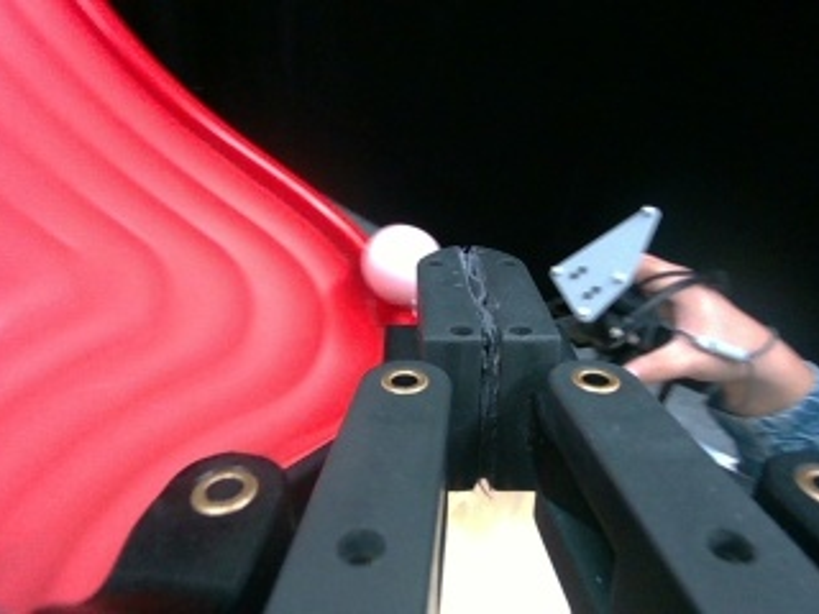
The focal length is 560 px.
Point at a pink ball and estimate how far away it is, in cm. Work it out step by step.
Position in the image: (400, 262)
Opposite edges: (381, 298), (409, 226)
Apparent span = √((409 - 381)² + (298 - 226)²) = 77 px
Actual span ≈ 3.0 cm
Depth = focal length × actual span / apparent span = 560 × 3.0 / 77 = 21.8 cm
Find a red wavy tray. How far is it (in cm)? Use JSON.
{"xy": [72, 321], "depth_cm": 16.8}
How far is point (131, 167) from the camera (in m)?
0.201
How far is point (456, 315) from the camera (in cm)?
9.5
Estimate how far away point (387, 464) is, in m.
0.061
